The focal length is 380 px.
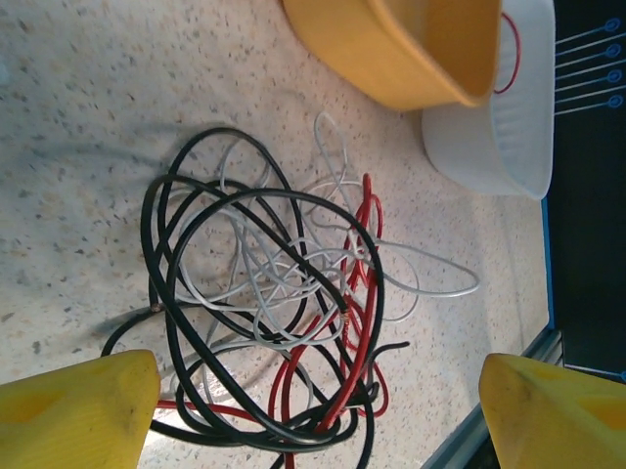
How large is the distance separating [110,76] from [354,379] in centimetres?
15.0

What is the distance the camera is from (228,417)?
0.605 feet

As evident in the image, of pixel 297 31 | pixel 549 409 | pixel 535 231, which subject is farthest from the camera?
pixel 535 231

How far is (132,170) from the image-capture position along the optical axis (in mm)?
156

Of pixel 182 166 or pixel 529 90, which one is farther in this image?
pixel 529 90

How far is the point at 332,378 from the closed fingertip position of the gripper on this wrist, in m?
0.156

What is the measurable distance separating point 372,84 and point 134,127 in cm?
14.8

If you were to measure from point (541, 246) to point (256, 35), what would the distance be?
0.551m

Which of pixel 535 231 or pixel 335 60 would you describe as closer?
pixel 335 60

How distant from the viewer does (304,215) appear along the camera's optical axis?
223mm

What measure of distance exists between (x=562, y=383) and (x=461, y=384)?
0.333 meters

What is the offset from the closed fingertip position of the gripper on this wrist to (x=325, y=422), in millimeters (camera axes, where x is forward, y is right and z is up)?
(37, 3, -30)

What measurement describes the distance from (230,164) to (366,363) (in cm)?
11.4

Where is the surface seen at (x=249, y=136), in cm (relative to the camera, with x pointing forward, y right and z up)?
(19.2, -3.2, 4.9)

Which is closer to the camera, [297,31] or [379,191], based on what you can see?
[297,31]

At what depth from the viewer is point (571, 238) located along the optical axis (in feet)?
2.038

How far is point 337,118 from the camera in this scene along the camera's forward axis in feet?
0.817

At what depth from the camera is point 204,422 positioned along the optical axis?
16.9 cm

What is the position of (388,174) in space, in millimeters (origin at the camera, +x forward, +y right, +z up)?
(289, 58, 45)

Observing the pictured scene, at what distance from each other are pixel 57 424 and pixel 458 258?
0.359 meters

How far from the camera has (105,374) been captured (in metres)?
0.076

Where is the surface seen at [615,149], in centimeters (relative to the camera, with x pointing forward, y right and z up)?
(56.7, 45.6, 12.8)

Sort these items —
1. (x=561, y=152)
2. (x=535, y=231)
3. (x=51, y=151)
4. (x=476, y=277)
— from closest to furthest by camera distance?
(x=51, y=151)
(x=476, y=277)
(x=535, y=231)
(x=561, y=152)

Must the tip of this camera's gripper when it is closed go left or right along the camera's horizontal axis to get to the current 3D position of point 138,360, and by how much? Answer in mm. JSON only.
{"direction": "left", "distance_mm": 40}

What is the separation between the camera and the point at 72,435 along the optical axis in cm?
6.3

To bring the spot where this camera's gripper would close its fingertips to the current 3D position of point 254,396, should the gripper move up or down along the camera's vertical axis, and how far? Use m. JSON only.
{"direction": "down", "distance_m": 0.050}

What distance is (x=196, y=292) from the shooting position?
0.157 m
